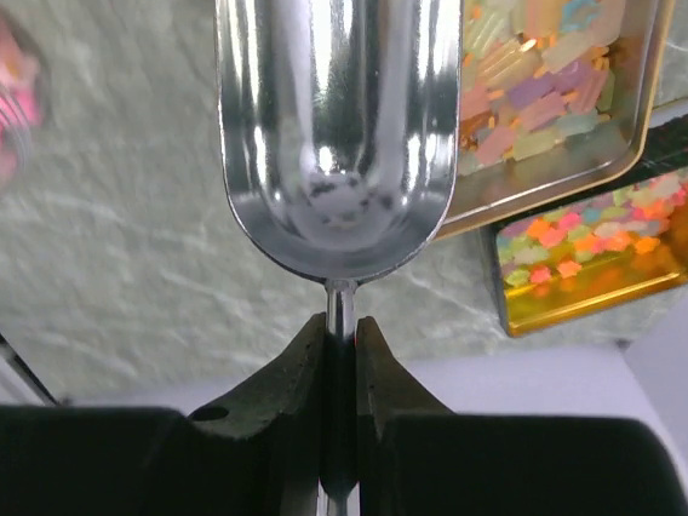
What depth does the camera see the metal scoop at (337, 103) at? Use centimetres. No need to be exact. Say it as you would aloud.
Twelve centimetres
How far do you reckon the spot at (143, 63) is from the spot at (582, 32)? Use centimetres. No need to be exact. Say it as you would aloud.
Twenty-three centimetres
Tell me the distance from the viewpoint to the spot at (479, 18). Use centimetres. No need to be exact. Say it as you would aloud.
Twenty-four centimetres
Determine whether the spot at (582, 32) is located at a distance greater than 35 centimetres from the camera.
No
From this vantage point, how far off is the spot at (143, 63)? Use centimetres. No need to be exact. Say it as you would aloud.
Twenty-five centimetres
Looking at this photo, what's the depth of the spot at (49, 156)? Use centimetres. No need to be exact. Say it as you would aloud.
Twenty-eight centimetres
